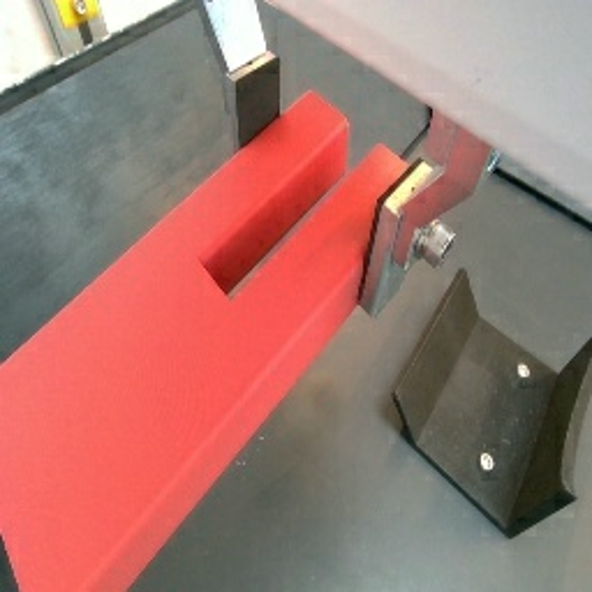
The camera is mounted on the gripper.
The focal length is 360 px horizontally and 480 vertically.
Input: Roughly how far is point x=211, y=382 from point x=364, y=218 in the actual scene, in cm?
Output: 6.9 cm.
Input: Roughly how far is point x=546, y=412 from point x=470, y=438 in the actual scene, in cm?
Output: 6.5 cm.
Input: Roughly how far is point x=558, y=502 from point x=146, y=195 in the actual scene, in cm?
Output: 31.1 cm.
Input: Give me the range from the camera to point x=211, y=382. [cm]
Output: 10.6 cm.
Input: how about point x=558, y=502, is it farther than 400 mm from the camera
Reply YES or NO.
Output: NO.
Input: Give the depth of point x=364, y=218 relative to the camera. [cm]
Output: 13.1 cm.
